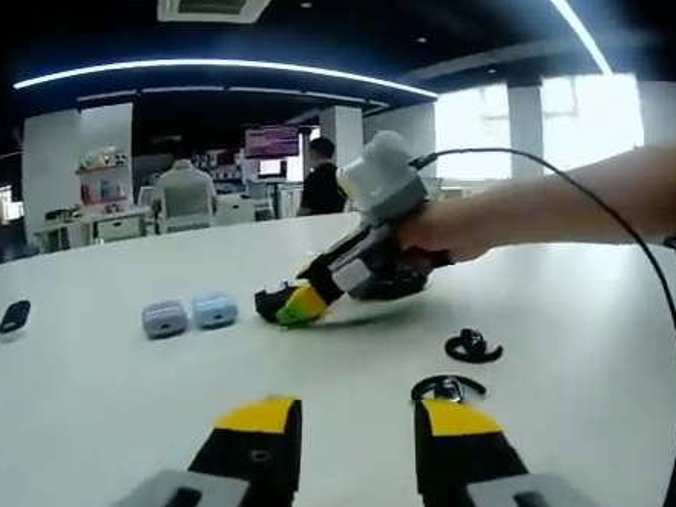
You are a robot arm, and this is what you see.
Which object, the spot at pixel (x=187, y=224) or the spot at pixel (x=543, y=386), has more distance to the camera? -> the spot at pixel (x=187, y=224)
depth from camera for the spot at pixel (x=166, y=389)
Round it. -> around 0.2 metres
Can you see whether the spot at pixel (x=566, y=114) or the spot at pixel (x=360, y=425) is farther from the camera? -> the spot at pixel (x=566, y=114)
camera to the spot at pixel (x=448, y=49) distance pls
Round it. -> around 3.5 metres
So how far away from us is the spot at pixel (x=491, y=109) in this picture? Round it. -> around 4.5 metres
